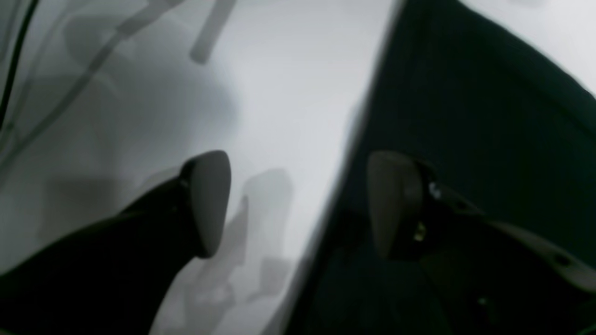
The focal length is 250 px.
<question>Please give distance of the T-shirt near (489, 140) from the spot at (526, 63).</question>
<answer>Approx. 8 cm</answer>
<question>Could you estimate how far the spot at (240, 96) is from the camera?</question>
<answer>Approx. 18 cm</answer>
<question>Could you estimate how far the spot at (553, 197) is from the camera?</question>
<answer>Approx. 22 cm</answer>
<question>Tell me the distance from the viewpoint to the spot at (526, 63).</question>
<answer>Approx. 23 cm</answer>
